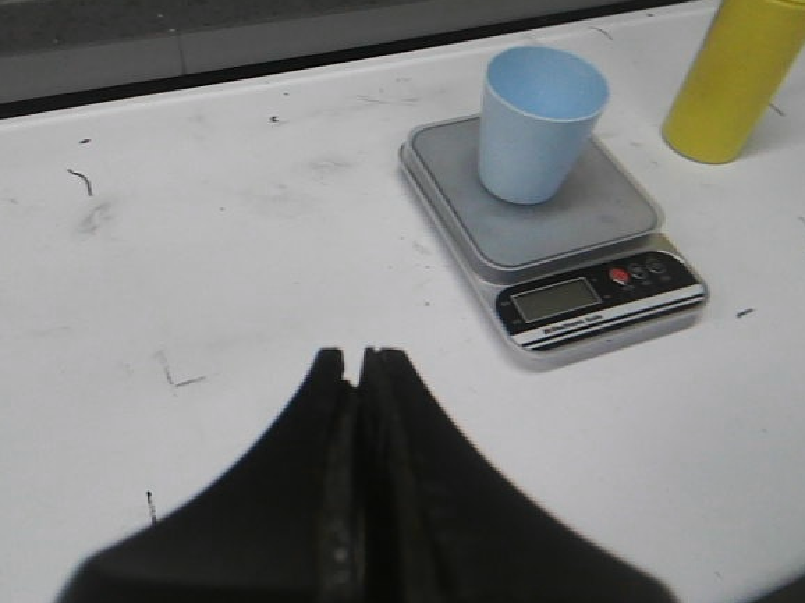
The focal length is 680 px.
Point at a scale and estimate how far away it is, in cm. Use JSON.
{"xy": [577, 273], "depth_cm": 44.5}
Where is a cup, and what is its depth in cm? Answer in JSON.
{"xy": [545, 98], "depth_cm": 45.0}
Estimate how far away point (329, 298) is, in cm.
44.7
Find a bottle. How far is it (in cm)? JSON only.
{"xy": [759, 29], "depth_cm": 47.6}
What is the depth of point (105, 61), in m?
0.547
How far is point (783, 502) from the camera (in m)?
0.374
